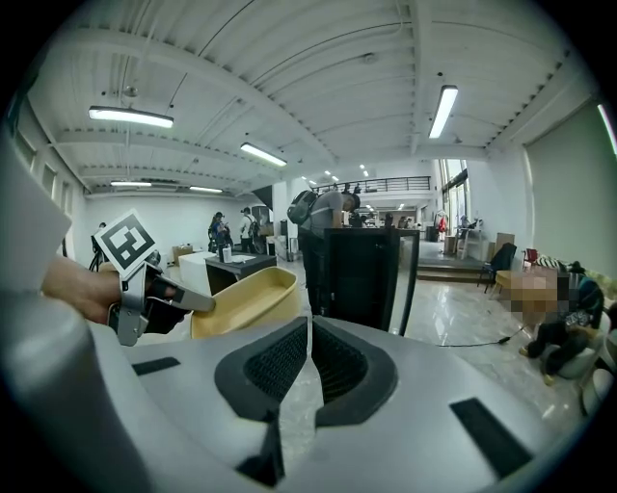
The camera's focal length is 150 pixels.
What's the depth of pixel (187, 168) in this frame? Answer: Approx. 311 cm.
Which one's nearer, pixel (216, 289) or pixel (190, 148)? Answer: Pixel (216, 289).
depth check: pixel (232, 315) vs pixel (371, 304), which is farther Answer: Pixel (371, 304).
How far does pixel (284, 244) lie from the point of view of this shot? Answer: Approx. 457 cm.
